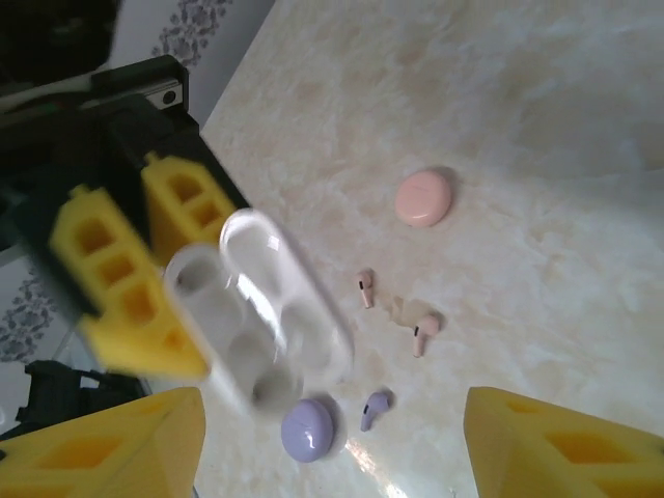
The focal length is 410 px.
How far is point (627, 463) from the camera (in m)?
0.06
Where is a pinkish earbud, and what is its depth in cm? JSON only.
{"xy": [427, 327], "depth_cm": 30.7}
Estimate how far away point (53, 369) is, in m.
0.46
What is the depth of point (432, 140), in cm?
37.1
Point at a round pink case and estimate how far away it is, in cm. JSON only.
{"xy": [422, 201], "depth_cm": 33.3}
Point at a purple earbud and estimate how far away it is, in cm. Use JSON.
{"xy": [377, 405], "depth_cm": 31.0}
